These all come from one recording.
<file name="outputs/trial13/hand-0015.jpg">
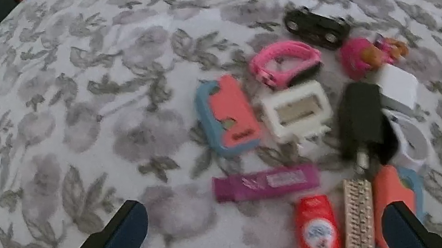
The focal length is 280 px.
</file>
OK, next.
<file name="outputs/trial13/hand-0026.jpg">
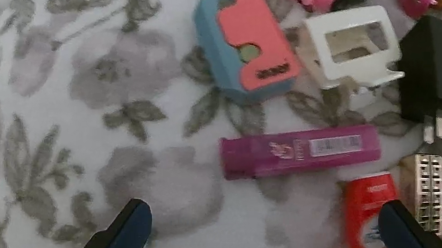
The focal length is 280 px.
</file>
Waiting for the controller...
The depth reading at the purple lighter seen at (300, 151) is 13.1 centimeters.
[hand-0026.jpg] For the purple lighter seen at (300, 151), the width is 1.9 centimeters.
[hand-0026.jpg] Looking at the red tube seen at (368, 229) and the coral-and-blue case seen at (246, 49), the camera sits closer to the red tube.
